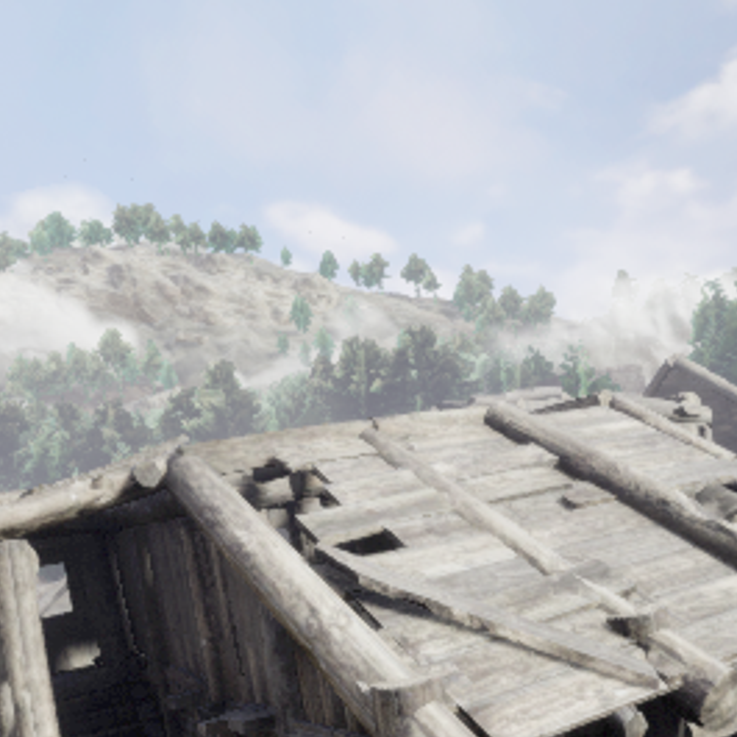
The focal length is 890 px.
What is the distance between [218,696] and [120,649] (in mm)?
4783

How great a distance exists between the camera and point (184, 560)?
11.5m

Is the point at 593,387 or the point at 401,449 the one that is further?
the point at 593,387

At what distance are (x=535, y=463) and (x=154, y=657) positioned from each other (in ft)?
20.5

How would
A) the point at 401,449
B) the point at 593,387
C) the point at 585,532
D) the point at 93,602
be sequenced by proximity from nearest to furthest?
the point at 585,532 < the point at 401,449 < the point at 93,602 < the point at 593,387

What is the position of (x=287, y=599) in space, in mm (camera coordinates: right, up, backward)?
(-738, -2213, -8240)

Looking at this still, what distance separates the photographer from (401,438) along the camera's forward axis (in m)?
12.3

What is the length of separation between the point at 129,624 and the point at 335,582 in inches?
303

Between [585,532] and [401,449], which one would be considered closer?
[585,532]

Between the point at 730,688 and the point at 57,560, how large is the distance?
1301cm

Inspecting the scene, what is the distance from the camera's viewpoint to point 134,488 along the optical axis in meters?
11.0

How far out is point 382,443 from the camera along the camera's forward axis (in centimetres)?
1182

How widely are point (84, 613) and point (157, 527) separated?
17.4 ft

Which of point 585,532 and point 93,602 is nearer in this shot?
point 585,532

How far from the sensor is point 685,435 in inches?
514

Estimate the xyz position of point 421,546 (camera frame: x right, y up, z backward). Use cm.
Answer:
(59, -195, -932)

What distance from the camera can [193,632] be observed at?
11493 millimetres

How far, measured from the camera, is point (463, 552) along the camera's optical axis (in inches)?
364

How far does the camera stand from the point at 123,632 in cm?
1480

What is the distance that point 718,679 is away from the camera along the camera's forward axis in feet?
22.5

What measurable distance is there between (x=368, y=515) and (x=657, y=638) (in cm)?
366

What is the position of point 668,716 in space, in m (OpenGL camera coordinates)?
(2.74, -3.16, -7.42)

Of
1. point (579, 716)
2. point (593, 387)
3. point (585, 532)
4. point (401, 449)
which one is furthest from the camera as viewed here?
point (593, 387)
